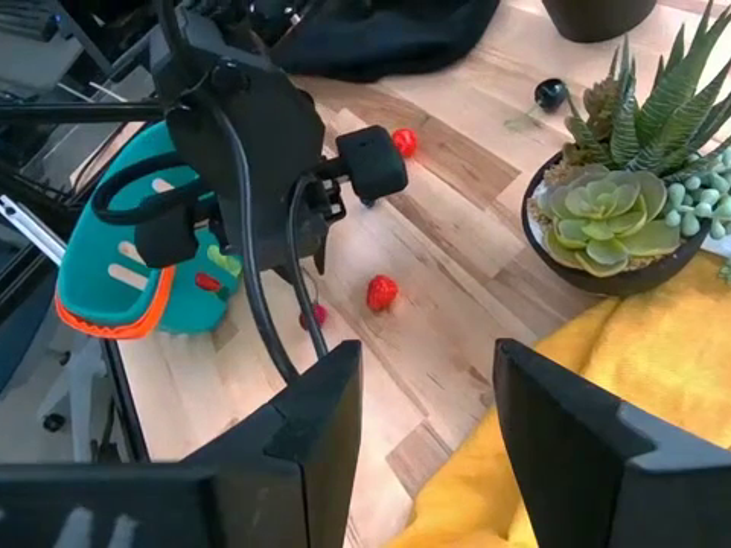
Q1. Should a gripper that must stay clear of the red ball near (405, 134) avoid moving left from the dark blueberry near (552, 90), as seen by the camera?
a. no
b. yes
A1. b

Q2. Using a heat-style depth colormap where near is light and far is dark, would the dark blueberry near (552, 90) or the spiky plant near (632, 137) be the lighter patch? Select the spiky plant near (632, 137) or the dark blueberry near (552, 90).
a. the spiky plant
b. the dark blueberry
A2. a

Q3. Quick one: tapping the red ball near (405, 134) to move it farther from the dark blueberry near (552, 90). right or left side, as seen in the image?
a. right
b. left
A3. a

Q4. In a depth map coloured red for near and blue for far, would the red ball near (405, 134) be redder than the spiky plant near (632, 137)?
a. yes
b. no
A4. b

Q5. In the camera view, which side of the spiky plant near (632, 137), left or right, faces toward the gripper?
a. right
b. left
A5. b

